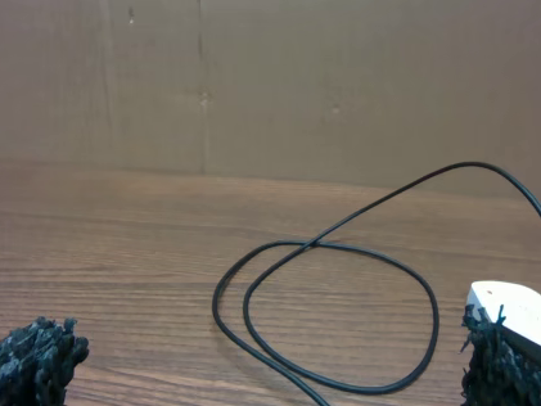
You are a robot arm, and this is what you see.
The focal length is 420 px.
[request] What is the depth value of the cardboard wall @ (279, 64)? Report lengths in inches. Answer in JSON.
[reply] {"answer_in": 22.4}
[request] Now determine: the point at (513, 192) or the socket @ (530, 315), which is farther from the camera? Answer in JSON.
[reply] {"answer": "point at (513, 192)"}
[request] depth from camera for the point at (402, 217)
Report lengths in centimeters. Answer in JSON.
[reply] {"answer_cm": 53.7}
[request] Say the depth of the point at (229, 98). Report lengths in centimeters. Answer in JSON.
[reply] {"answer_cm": 59.8}
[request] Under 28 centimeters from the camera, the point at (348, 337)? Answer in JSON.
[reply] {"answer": false}
